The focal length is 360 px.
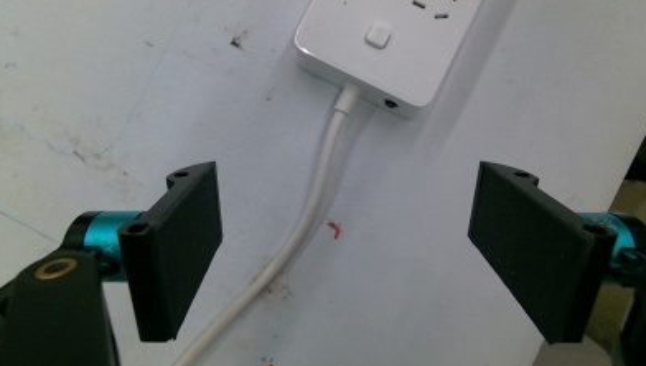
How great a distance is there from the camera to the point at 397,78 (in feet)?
0.66

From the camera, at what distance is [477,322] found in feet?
0.73

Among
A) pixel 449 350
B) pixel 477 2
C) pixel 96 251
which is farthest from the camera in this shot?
pixel 449 350

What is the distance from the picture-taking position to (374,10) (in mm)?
202

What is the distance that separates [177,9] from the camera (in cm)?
23.2

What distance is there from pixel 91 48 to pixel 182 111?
0.07 metres

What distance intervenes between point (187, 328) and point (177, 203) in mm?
178

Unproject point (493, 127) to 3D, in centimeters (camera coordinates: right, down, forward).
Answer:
(10.8, -3.5, 22.8)

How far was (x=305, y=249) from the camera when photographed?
0.23 m

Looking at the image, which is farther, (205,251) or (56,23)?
(56,23)

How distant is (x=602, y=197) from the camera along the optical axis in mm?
226

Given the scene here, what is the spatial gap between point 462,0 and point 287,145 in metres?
0.13

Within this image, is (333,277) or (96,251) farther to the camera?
(333,277)

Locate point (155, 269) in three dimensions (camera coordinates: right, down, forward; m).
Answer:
(-0.033, 0.017, 0.069)

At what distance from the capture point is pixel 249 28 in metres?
0.23

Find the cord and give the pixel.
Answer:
(310, 205)

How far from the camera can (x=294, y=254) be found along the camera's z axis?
0.738 ft

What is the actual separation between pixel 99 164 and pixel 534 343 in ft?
0.98
